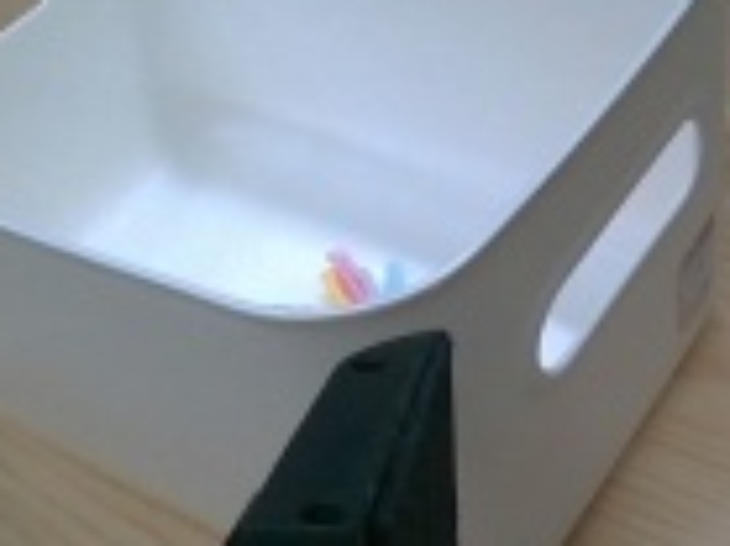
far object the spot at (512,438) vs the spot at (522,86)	The spot at (522,86).
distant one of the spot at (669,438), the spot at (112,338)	The spot at (669,438).
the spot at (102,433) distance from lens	13.7 inches.
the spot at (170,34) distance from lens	18.7 inches.
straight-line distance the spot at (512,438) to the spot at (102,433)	5.4 inches.
